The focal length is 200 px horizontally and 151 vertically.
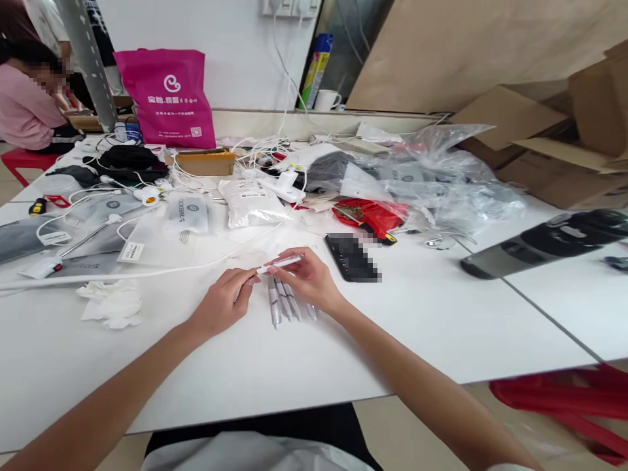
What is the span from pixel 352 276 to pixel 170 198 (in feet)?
1.704

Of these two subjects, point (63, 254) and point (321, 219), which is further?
point (321, 219)

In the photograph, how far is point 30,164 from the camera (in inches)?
34.42

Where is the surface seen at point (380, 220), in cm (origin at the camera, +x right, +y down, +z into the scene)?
(15.6, -5.0, 59.3)

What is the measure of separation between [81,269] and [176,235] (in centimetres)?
19.5

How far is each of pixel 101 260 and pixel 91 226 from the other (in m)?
0.154

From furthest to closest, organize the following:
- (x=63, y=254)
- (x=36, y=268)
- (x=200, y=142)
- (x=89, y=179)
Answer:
1. (x=200, y=142)
2. (x=89, y=179)
3. (x=63, y=254)
4. (x=36, y=268)

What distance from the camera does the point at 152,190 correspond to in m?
0.473

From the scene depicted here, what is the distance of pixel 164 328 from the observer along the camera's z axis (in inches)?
11.43

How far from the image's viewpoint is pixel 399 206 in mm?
628

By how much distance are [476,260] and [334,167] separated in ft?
1.600

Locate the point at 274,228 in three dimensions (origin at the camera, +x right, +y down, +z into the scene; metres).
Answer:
(-0.101, -0.024, 0.530)

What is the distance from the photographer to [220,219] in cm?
49.9

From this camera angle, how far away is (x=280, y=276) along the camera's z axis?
0.344 m

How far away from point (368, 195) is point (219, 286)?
52.0 cm

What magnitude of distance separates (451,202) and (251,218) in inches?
20.99

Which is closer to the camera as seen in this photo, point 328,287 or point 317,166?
point 328,287

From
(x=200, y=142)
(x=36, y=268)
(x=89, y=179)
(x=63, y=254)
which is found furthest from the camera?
(x=200, y=142)

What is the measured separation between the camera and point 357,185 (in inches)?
25.24

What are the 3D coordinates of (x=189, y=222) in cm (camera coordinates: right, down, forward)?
(-29.5, -4.5, 43.7)

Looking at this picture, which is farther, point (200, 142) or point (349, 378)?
point (200, 142)

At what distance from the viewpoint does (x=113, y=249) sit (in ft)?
1.056

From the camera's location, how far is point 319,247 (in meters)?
0.544
